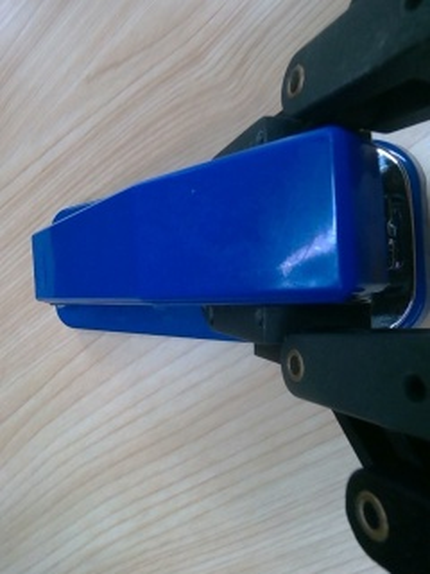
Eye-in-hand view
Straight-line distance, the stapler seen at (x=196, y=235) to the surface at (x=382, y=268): 3.8 cm.
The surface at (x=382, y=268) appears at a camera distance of 7.1 cm.
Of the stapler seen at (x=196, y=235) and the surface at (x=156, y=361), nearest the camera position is the stapler seen at (x=196, y=235).
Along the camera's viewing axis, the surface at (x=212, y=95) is 14.2 cm out.
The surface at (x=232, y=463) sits 13.7 cm from the camera.
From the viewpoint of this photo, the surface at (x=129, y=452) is 15.6 cm away.
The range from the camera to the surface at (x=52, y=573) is 17.3 cm.
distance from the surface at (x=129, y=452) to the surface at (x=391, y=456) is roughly 11.7 cm
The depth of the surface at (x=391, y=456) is 6.5 cm.
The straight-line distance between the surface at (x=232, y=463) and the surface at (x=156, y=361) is 4.6 cm.
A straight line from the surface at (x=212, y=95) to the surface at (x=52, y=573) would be 21.1 cm long.
